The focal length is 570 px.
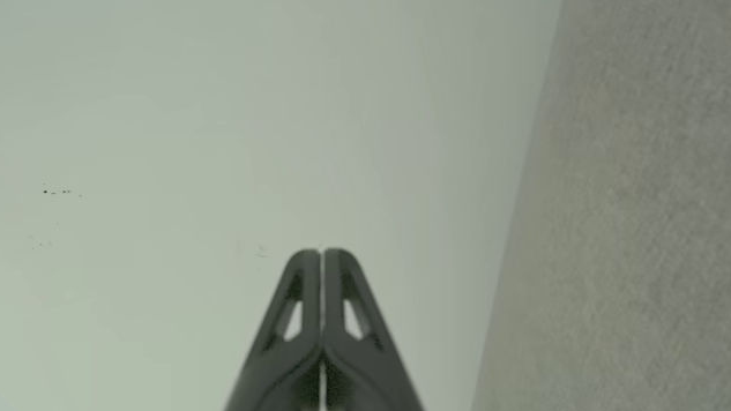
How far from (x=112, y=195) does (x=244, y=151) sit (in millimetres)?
167

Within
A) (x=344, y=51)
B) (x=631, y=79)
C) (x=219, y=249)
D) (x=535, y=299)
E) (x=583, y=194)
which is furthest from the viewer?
(x=219, y=249)

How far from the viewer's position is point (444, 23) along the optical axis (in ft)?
1.886

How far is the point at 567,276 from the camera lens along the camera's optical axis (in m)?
0.321

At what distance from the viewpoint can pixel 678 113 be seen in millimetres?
229

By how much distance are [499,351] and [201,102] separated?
394mm

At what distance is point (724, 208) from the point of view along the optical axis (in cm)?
20.3

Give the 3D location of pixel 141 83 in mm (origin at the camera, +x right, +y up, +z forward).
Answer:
(-238, 130, 584)

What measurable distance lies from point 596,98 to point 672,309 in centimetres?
11.6

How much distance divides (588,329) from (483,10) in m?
0.375

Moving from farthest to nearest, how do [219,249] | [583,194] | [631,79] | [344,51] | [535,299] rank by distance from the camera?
[219,249] > [344,51] > [535,299] > [583,194] > [631,79]

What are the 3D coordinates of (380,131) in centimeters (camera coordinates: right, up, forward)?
(1.5, 8.2, 62.7)

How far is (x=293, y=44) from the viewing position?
578 millimetres

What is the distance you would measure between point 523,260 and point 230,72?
1.189ft

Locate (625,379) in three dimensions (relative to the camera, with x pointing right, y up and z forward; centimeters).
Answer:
(11.7, -7.9, 25.9)

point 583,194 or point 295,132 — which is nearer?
point 583,194

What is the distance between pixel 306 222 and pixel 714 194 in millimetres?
508

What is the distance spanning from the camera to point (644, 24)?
254 millimetres

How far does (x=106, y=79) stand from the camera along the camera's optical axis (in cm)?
57.9

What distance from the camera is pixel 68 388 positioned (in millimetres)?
730

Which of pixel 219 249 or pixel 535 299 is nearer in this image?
pixel 535 299

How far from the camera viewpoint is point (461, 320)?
728 millimetres

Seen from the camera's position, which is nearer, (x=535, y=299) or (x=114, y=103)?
(x=535, y=299)
